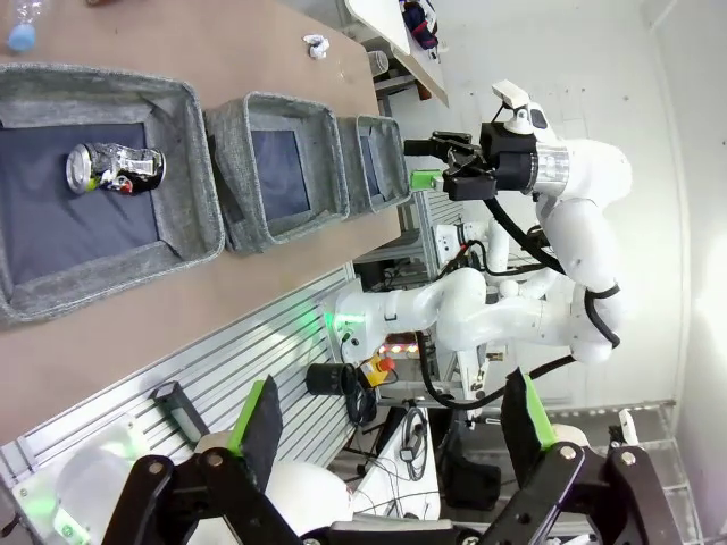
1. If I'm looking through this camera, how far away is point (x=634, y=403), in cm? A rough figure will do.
343 cm.
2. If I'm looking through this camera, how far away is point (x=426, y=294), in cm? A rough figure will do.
103 cm.
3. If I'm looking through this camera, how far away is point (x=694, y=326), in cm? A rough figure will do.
276 cm.
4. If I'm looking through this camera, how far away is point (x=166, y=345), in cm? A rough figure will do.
47 cm.
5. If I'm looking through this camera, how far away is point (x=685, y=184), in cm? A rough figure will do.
266 cm.
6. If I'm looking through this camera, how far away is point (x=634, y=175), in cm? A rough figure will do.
295 cm.
